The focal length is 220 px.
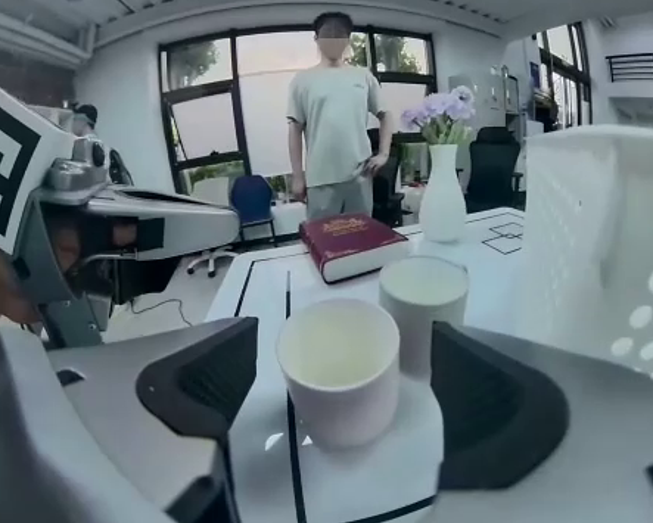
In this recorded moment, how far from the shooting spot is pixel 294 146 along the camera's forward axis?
1.03 meters

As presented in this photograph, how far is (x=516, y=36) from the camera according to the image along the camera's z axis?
1.48 m

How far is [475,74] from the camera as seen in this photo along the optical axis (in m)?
1.61

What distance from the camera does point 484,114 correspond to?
1.83 metres

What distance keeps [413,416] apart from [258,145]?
2.80 metres

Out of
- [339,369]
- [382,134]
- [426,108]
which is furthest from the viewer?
[382,134]

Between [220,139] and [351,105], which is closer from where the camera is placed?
[351,105]

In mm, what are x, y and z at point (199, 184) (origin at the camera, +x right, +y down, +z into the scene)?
(-1371, -765, 2125)

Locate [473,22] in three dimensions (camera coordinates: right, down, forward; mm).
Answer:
(1948, -3064, 1502)

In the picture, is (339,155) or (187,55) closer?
(339,155)

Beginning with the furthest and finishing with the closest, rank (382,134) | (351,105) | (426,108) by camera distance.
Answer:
(382,134) > (351,105) > (426,108)

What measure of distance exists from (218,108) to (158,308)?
2.23m

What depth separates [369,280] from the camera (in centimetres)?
36.5

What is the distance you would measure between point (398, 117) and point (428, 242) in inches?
112.02

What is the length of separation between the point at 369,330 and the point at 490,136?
2506 mm

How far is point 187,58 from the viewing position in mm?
1709

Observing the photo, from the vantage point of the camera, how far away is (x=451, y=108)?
11.84 inches

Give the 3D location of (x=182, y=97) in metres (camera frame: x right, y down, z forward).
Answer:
(-1.764, -1.816, 1.932)

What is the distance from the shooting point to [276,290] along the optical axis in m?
0.37

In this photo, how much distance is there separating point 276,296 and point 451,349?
1.023ft

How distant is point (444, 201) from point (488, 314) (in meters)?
0.24

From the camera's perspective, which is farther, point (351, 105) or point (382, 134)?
point (382, 134)

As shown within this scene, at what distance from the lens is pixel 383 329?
148mm
